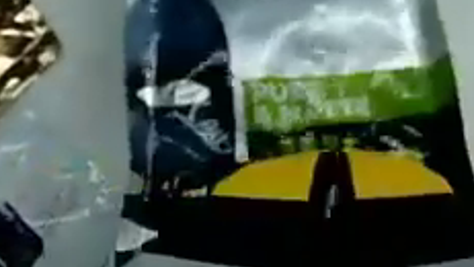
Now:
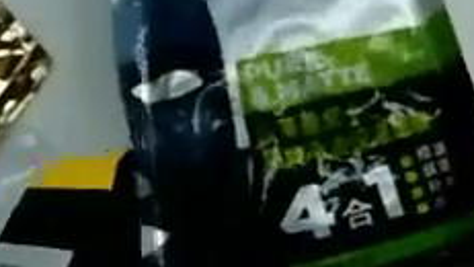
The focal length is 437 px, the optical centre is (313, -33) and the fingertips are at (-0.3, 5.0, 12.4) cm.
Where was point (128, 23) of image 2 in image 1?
[141, 27]
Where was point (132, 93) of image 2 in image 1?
[137, 94]
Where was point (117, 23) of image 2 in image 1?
[131, 26]
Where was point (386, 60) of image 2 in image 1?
[387, 96]
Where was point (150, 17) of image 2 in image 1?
[164, 24]
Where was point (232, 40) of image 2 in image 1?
[242, 57]
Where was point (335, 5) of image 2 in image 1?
[345, 38]
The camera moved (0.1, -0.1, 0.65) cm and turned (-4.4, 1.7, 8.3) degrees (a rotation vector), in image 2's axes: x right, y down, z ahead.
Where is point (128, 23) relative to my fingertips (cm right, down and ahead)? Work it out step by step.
Match in image 1: (141, 27)
Lens distortion: too large to triangulate
Depth ~ 14.4 cm
Right of the camera ~ -6.6 cm
Down from the camera ~ 2.0 cm
From the fingertips = (right, down, depth) - fingertips = (-6.6, 2.0, 14.4) - (-0.3, 5.0, 12.4) = (-6.3, -3.0, 2.0) cm
Would closing now pinch that exact spot? no
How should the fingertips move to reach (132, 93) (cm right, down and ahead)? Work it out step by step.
Match in image 1: (137, 94)
Lens distortion: too large to triangulate
Depth ~ 12.9 cm
Right of the camera ~ -5.9 cm
Down from the camera ~ 4.1 cm
From the fingertips = (right, down, depth) - fingertips = (-5.9, 4.1, 12.9) - (-0.3, 5.0, 12.4) = (-5.6, -0.9, 0.5) cm
Would closing now pinch that exact spot? no
